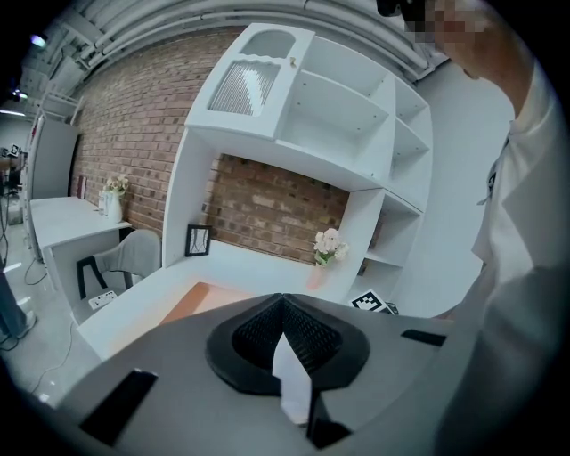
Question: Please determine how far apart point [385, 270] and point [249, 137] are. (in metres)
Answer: approximately 0.830 metres

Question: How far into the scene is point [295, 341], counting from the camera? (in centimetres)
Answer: approximately 8.6 centimetres

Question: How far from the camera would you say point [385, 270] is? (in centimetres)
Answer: approximately 58.1 centimetres

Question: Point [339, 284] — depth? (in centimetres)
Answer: approximately 52.1 centimetres

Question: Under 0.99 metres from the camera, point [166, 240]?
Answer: yes

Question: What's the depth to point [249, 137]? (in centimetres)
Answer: approximately 35.4 centimetres

